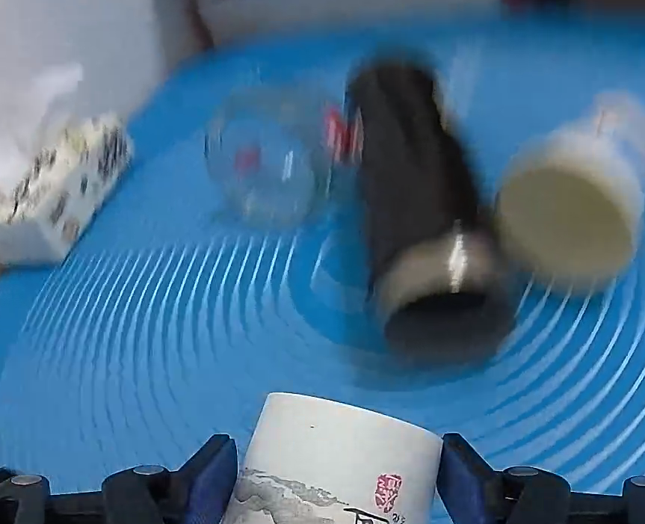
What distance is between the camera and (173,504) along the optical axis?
0.090 meters

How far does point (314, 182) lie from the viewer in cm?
35.0

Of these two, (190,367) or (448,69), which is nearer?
(190,367)

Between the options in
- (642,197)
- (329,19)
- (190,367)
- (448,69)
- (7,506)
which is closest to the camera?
(7,506)

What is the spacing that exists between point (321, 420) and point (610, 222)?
0.566ft

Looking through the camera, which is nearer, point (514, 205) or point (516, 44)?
point (514, 205)

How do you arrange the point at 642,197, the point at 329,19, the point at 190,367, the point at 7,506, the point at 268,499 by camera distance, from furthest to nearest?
the point at 329,19 → the point at 190,367 → the point at 642,197 → the point at 268,499 → the point at 7,506

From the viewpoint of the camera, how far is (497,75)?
41.6 cm

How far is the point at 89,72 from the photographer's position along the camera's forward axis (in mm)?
522

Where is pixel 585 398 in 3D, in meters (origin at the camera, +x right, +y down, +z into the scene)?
(0.109, 0.055, 0.209)

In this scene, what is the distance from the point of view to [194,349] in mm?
294

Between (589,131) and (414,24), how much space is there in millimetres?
352

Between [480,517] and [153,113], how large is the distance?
0.550 metres

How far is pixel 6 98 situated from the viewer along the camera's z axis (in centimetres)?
43.4

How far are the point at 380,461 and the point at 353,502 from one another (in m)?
0.011

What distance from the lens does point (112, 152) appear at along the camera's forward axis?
1.469ft

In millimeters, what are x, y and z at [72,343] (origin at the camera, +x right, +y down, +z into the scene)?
(-160, 49, 330)

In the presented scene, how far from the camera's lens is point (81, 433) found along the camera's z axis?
0.897 ft

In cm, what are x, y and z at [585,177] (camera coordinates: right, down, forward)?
(11.2, -3.8, 21.9)

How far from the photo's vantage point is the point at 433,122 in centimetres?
27.4

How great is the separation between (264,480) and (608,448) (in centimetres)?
15.0

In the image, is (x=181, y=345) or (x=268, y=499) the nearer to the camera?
(x=268, y=499)

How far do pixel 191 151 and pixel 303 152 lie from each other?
0.442ft
